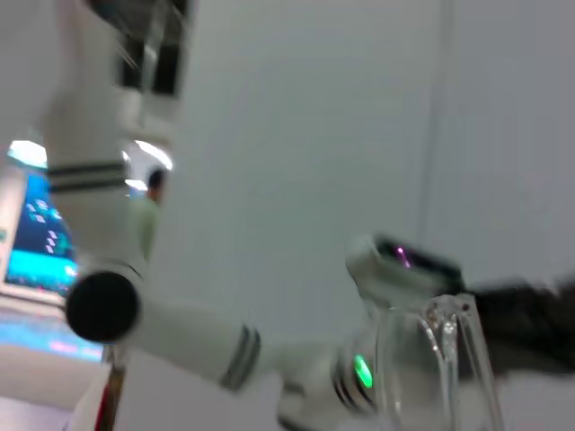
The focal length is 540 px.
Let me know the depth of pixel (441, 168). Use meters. Around 0.817 m
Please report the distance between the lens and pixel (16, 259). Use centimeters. Around 496.9 cm
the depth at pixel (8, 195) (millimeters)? Around 5118 mm
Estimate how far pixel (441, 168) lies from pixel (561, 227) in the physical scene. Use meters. Around 0.187 m
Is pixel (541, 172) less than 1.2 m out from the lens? Yep
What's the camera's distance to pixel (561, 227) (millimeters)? Around 783 mm
